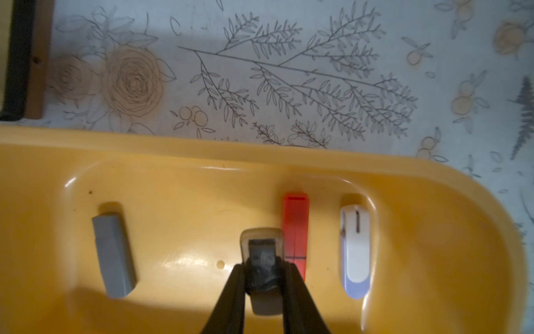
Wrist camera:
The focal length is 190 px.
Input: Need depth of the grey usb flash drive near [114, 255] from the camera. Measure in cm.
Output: About 12.7 centimetres
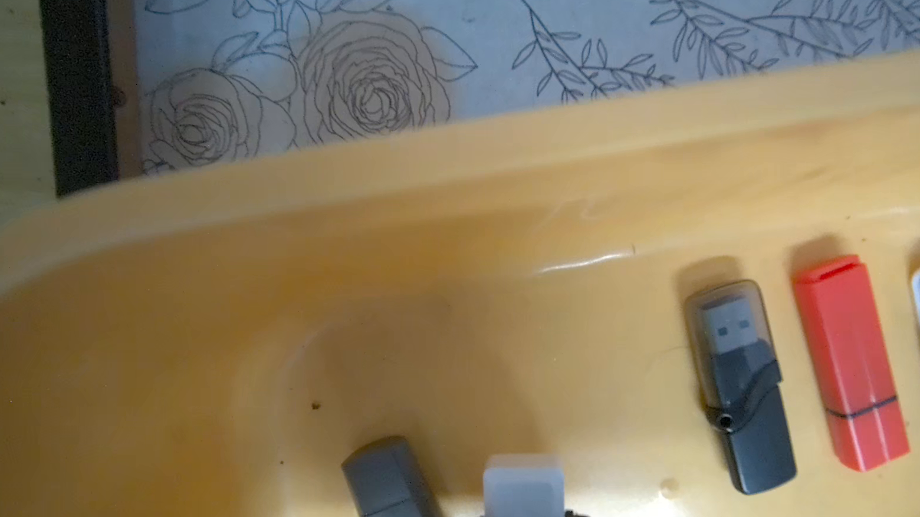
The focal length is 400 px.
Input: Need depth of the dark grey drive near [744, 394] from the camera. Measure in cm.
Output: About 10.4 centimetres
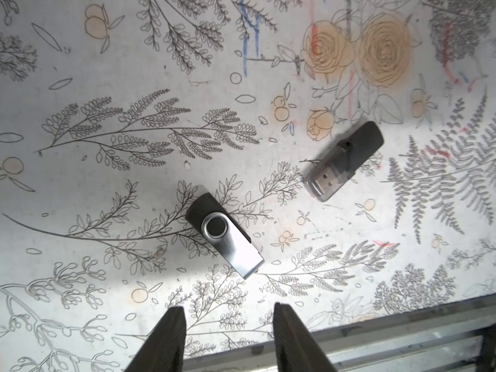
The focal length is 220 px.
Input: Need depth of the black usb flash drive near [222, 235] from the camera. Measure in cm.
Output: About 12.9 centimetres
